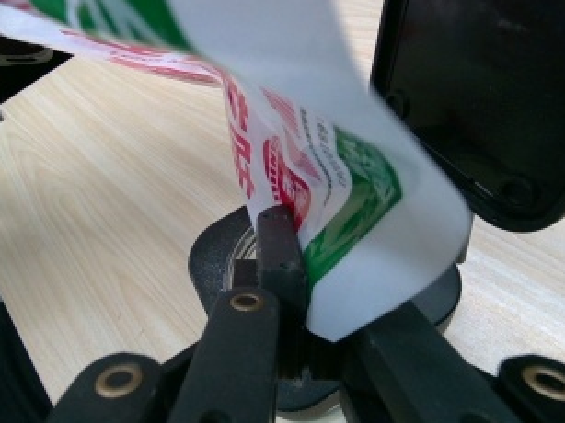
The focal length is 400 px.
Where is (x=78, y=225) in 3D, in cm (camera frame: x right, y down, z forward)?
(-14.9, 1.0, 28.2)

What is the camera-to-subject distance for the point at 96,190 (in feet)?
0.985

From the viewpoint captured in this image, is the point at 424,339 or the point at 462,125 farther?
the point at 462,125

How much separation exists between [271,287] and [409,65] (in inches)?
3.47

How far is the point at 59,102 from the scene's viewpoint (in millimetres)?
391

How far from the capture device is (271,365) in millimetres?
57

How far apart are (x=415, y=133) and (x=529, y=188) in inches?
1.62

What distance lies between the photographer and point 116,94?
37.7cm

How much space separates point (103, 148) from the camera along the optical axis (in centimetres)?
33.0

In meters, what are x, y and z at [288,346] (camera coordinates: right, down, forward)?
(0.001, 0.027, 0.080)

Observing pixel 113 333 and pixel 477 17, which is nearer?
pixel 477 17

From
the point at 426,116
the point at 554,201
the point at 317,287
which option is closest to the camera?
the point at 317,287

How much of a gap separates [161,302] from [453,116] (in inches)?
7.16

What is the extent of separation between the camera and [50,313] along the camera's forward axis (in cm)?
24.0

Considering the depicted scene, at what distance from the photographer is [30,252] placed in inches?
10.84

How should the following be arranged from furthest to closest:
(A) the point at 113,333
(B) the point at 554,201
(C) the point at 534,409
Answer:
(A) the point at 113,333, (B) the point at 554,201, (C) the point at 534,409

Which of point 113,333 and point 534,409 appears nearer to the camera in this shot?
point 534,409

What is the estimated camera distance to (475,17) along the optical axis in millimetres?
102

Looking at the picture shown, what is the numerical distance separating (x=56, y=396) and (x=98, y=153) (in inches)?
7.63

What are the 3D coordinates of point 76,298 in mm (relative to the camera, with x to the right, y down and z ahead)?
(-130, 55, 243)

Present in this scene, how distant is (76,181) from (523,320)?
12.23 inches

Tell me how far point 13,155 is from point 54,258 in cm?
14.9

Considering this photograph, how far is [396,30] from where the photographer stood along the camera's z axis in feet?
0.412
